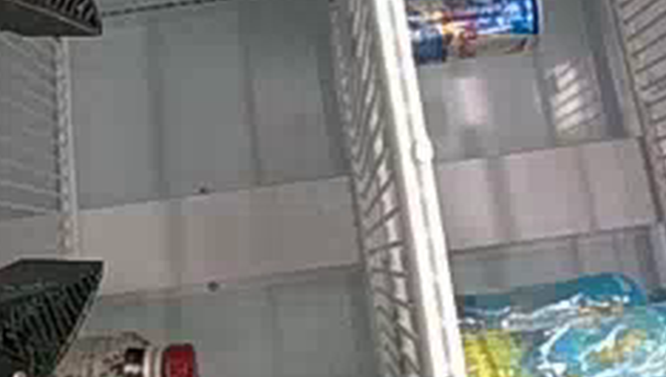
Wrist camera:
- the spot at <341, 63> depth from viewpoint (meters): 0.596
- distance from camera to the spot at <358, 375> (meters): 0.593
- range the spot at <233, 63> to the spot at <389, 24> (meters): 0.392
